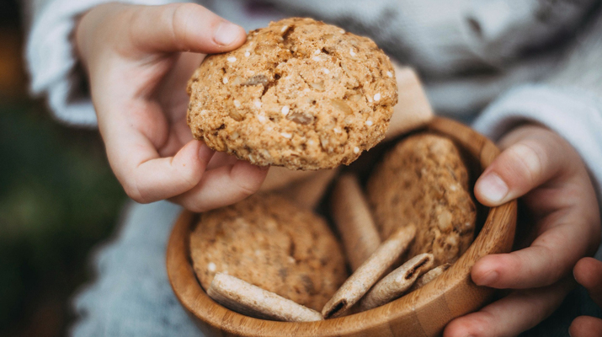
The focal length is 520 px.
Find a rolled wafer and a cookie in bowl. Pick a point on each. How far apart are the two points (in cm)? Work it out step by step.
Rolled wafer: at (257, 301), depth ≈ 17.6 cm
Cookie in bowl: at (270, 249), depth ≈ 20.9 cm
Difference across the image ≈ 1.2 cm
Depth difference = 20.9 − 17.6 = 3.3 cm
Distance = √(difference across the image² + depth difference²) = √(1.2² + 3.3²) = 3.5 cm
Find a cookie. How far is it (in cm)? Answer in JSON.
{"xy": [294, 97], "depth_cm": 16.3}
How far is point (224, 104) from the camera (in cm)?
16.9
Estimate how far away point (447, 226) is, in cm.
18.9
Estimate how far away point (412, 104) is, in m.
0.228
